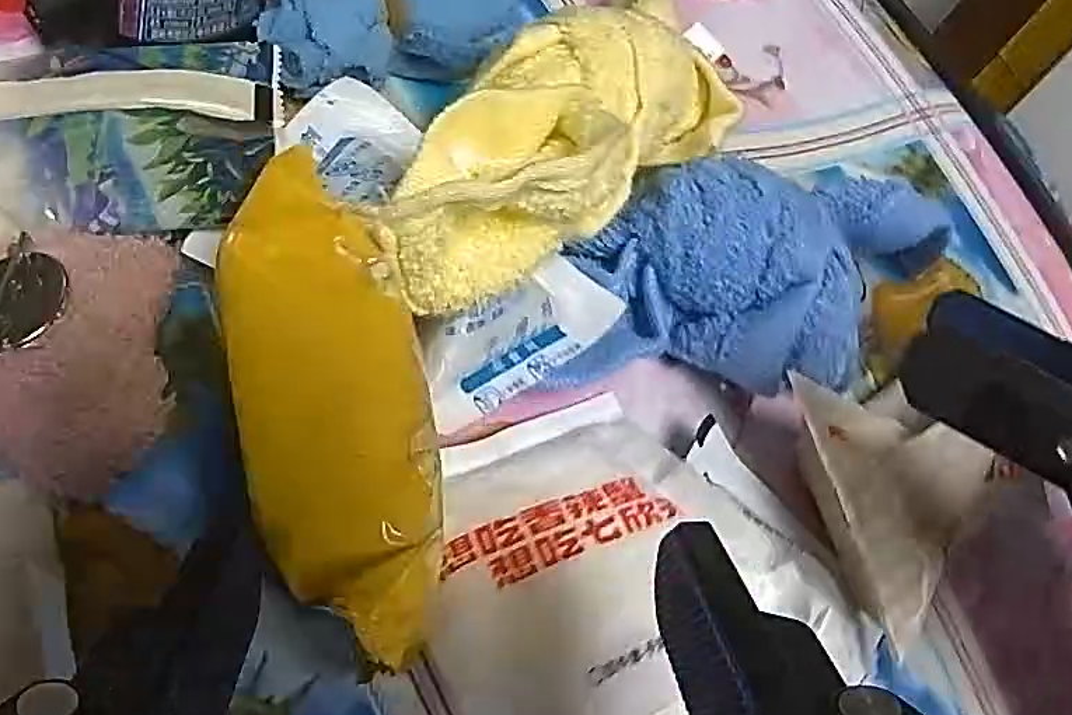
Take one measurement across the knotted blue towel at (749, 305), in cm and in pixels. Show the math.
Real span ≈ 5.4 cm
Opposite edges: (745, 388), (756, 164)
Apparent span = sqrt((756 - 745)^2 + (388 - 164)^2) = 224 px
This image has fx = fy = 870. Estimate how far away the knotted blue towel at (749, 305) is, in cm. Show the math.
Distance = focal length * real span / apparent span = 870 * 5.4 / 224 = 21.0 cm
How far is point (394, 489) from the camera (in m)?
0.135
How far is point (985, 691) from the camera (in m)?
0.202
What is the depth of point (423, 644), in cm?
16.3
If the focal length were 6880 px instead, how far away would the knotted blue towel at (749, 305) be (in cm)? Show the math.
Distance = focal length * real span / apparent span = 6880 * 5.4 / 224 = 165.9 cm
